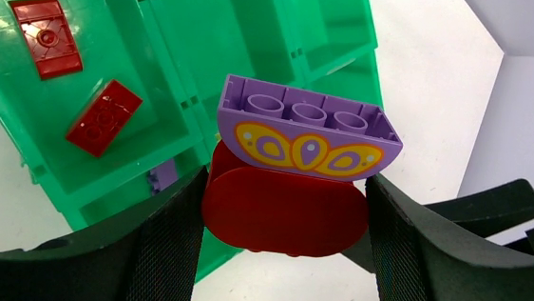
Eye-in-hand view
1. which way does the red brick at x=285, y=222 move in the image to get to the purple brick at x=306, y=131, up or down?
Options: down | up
up
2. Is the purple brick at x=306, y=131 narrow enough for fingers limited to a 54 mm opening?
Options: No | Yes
Yes
